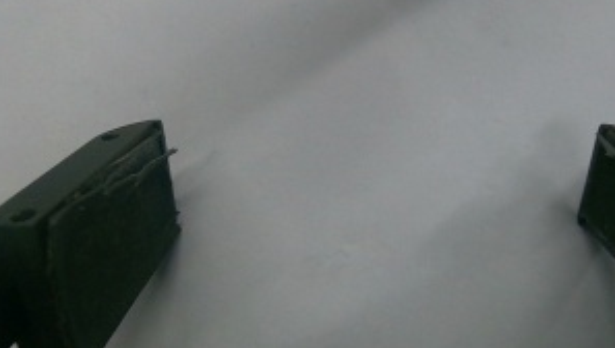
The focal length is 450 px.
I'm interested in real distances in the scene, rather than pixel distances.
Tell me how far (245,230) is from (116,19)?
0.072m

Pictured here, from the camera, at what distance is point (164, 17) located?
0.414ft

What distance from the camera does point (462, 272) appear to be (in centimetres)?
9.7

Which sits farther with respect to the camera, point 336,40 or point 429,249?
point 336,40

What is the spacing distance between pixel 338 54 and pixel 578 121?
0.064 m

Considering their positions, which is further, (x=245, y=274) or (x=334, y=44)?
(x=334, y=44)

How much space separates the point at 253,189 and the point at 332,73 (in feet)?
0.121

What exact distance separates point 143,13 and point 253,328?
0.294ft

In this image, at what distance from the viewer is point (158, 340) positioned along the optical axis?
96mm

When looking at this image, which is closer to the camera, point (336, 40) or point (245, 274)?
point (245, 274)

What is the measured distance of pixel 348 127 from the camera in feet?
0.361

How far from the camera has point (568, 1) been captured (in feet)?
0.400

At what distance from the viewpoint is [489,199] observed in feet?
0.336

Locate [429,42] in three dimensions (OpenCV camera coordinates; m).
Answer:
(0.033, -0.036, 0.119)

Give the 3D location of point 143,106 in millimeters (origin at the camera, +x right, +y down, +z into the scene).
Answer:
(-41, -17, 116)

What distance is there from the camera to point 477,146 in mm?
107

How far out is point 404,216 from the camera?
102 millimetres

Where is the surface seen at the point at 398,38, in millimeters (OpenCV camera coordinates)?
(25, -37, 120)

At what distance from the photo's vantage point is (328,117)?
0.365ft

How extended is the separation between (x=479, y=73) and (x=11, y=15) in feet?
0.421
